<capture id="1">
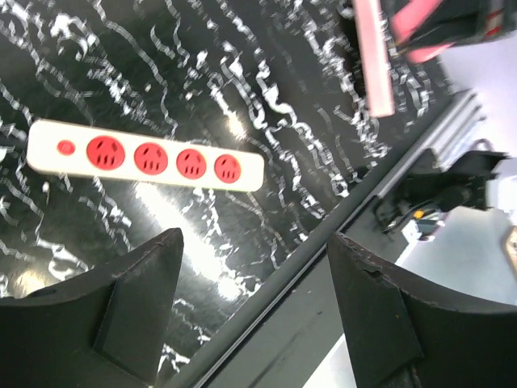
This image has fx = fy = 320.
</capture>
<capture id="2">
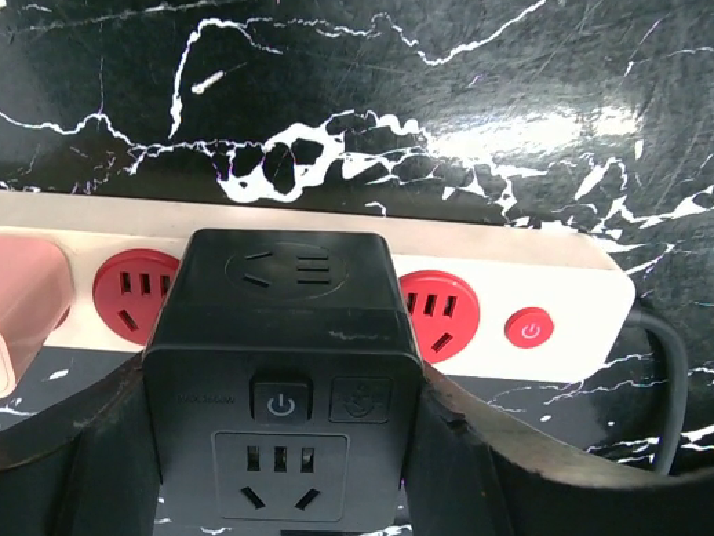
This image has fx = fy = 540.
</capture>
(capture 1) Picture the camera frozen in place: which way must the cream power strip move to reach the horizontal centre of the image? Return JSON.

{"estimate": "right"}

